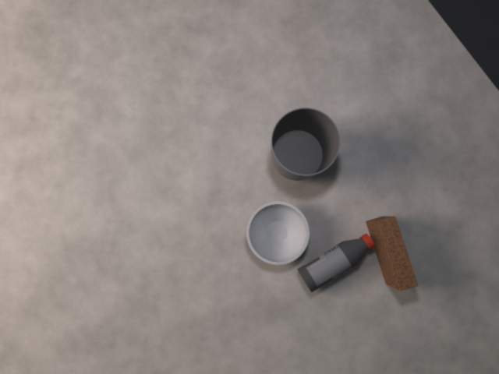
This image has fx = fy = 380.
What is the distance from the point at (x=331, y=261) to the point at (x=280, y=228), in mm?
Around 117 millimeters
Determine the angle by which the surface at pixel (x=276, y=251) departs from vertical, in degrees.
Around 48 deg
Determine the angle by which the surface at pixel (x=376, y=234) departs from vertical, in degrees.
Around 0 deg
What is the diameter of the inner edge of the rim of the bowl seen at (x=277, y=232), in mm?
Around 107 millimeters
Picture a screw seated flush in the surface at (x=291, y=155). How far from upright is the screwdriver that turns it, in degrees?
Around 0 deg
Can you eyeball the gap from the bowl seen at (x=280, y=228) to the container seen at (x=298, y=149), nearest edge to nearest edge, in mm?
Around 47 millimeters
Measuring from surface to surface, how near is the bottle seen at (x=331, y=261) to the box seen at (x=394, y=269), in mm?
Around 5 millimeters
